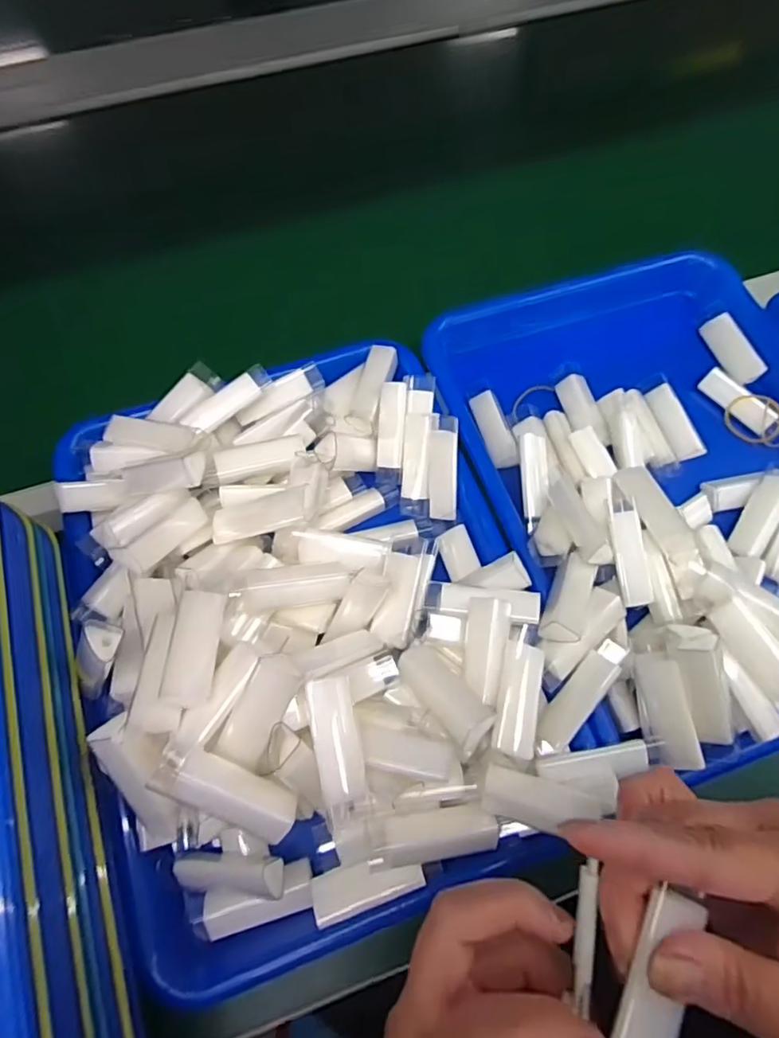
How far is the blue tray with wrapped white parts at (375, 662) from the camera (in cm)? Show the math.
Edge pixels: (181, 377), (425, 885)
Actual size ≈ 31.1 cm
Apparent size = sqrt((425 - 181)^2 + (885 - 377)^2) = 564 px
Focal length ≈ 580 px
Depth = focal length * actual size / apparent size = 580 * 31.1 / 564 = 32.0 cm
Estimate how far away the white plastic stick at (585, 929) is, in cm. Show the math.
Edge pixels: (590, 859), (579, 1014)
Actual size ≈ 5.3 cm
Apparent size = sqrt((590 - 579)^2 + (1014 - 859)^2) = 155 px
Depth = focal length * actual size / apparent size = 580 * 5.3 / 155 = 19.8 cm
